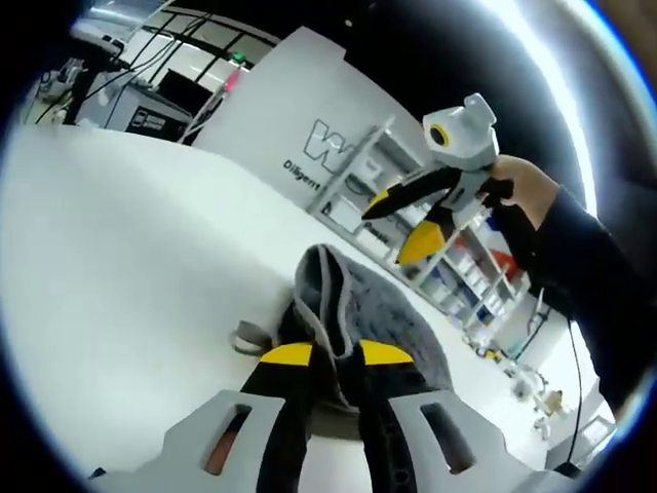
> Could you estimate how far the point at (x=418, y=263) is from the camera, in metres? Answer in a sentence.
The point at (x=418, y=263) sits 3.128 m from the camera.
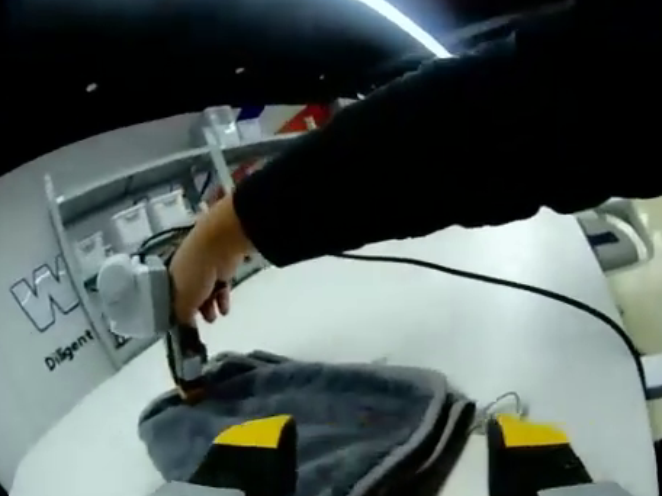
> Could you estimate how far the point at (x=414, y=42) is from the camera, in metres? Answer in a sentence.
The point at (x=414, y=42) sits 3.924 m from the camera.
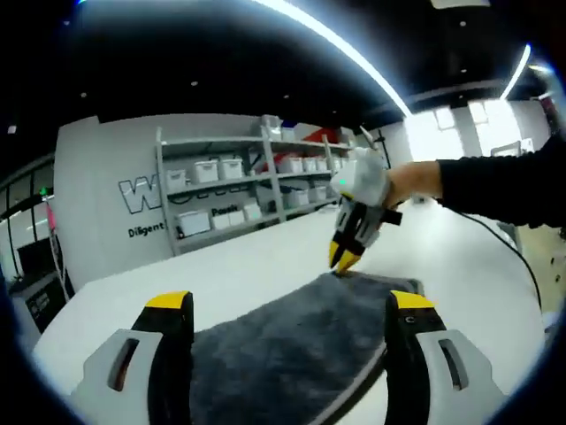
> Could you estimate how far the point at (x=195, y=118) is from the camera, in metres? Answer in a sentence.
The point at (x=195, y=118) sits 2.533 m from the camera.
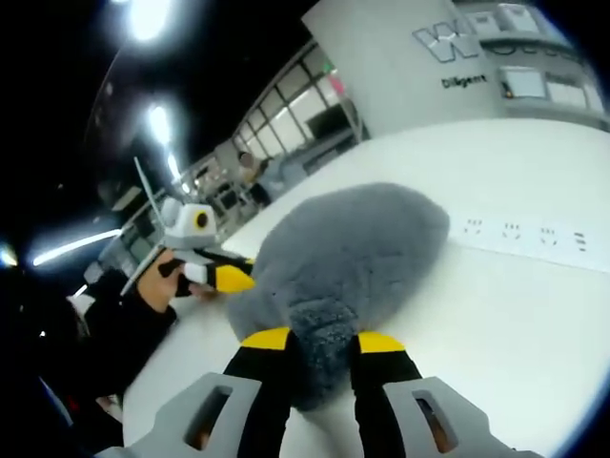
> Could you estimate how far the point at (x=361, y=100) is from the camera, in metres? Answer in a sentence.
The point at (x=361, y=100) sits 2.113 m from the camera.
